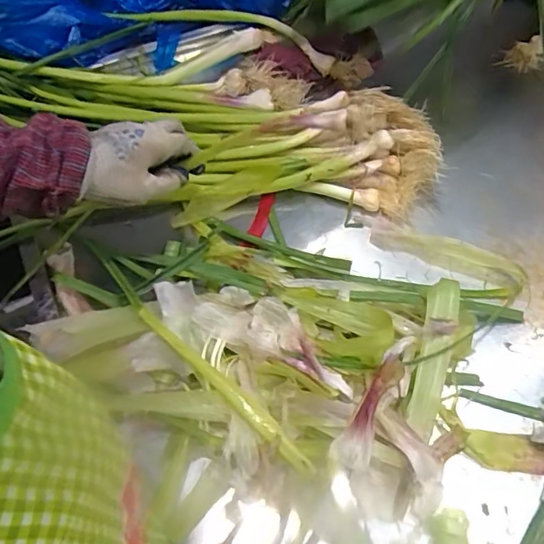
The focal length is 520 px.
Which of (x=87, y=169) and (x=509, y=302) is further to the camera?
(x=509, y=302)

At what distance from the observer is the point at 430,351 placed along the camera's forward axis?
528mm

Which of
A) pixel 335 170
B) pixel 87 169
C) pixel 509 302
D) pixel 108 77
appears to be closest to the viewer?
pixel 87 169

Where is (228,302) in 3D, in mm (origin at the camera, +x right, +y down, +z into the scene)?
(-42, 30, 573)

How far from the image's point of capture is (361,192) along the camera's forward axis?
0.67m

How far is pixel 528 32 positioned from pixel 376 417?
0.70 meters

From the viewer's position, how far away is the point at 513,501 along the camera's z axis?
1.681 ft

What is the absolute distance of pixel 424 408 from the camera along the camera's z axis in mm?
525

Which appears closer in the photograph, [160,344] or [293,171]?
[160,344]

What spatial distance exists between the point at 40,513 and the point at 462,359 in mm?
441

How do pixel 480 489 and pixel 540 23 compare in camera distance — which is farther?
pixel 540 23

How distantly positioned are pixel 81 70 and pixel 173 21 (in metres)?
0.18

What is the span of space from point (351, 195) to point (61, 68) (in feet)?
1.45

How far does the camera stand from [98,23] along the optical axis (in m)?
0.80

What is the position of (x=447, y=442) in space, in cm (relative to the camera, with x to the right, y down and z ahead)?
(17.4, 16.5, 50.9)

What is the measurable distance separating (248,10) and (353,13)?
10.41 inches

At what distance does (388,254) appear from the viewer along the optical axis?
0.65m

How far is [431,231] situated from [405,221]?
1.48 inches

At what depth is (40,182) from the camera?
0.48 metres

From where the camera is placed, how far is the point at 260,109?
0.73 meters

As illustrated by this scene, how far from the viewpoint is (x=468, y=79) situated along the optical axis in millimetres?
779

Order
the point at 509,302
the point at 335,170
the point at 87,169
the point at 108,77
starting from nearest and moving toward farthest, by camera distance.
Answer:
1. the point at 87,169
2. the point at 509,302
3. the point at 335,170
4. the point at 108,77

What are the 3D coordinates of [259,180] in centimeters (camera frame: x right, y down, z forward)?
(-1.4, -12.2, 67.5)
